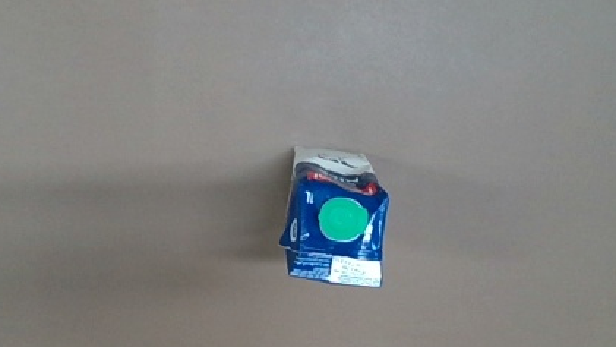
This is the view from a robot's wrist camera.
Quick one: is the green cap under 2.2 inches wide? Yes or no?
yes
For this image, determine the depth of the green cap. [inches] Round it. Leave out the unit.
16
